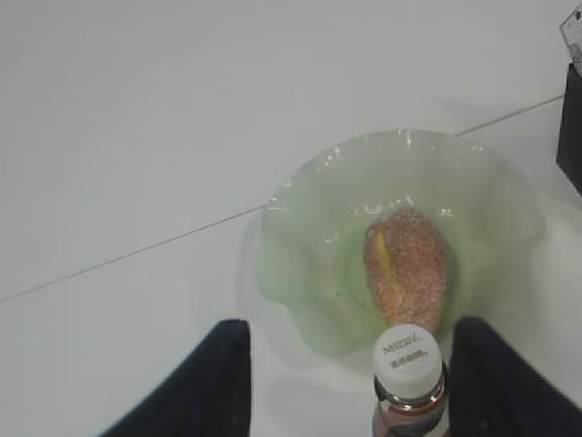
Input: does the tool need to go right to center on the bottle cap
A) No B) Yes
Output: B
Input: Quick check: fingertips to the bottle cap, along the approach axis, how far?
A) 8.8 cm B) 15.5 cm
Output: B
